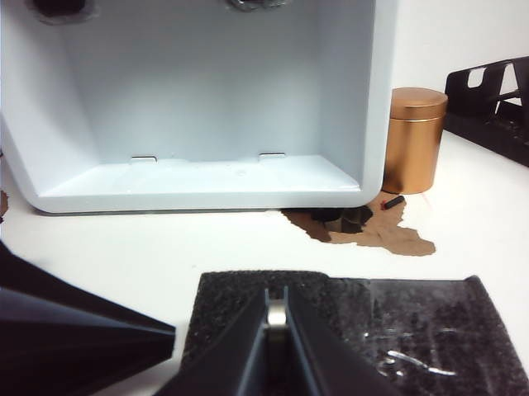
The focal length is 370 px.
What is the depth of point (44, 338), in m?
0.095
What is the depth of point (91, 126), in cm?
28.2
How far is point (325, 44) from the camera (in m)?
0.228
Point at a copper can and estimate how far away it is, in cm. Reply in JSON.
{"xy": [417, 107], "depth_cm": 23.7}
